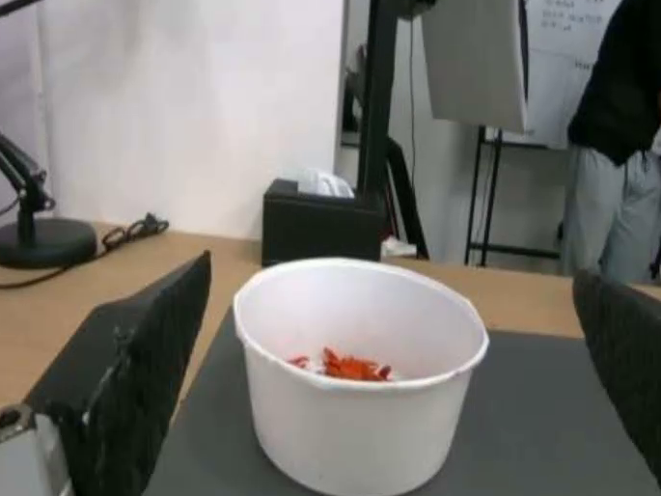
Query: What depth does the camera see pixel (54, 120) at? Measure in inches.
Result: About 34.9 inches from the camera.
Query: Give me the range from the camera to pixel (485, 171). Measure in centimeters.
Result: That's 293.3 centimeters.
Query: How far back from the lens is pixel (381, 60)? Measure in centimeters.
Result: Pixel (381, 60) sits about 96.7 centimeters away.
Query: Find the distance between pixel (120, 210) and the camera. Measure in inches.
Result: 35.9 inches from the camera.
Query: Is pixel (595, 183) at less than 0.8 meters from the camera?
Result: Nope
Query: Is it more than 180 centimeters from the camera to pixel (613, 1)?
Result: Yep
